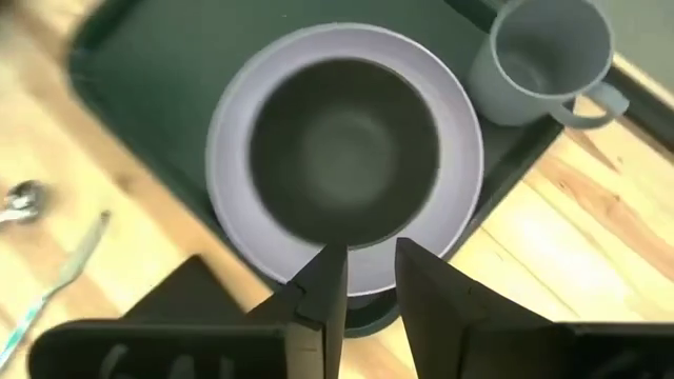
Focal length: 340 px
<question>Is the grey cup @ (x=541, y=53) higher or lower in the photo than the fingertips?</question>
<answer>Higher.</answer>
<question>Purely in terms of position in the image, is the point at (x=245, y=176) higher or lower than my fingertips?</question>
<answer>Higher.</answer>
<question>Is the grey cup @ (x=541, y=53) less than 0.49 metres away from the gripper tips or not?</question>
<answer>Yep.</answer>
